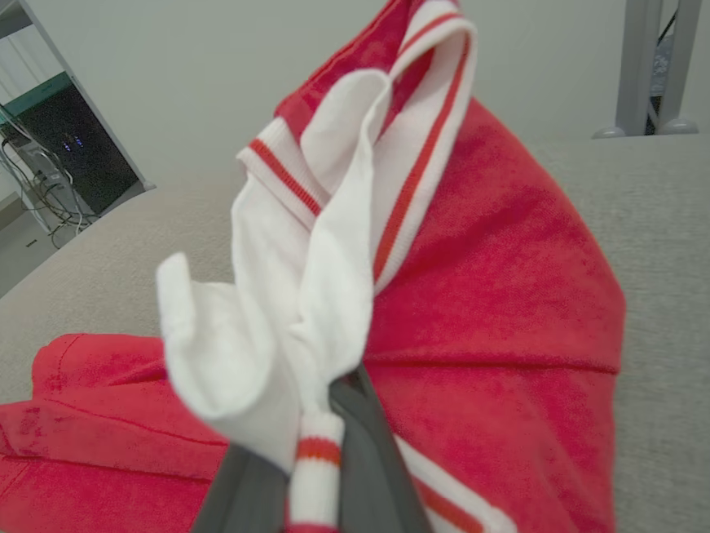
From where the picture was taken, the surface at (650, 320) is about 171 mm away.
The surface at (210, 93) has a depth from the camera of 730 mm.
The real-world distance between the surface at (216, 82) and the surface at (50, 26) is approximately 386 mm.
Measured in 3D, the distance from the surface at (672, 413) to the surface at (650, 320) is 42 mm.
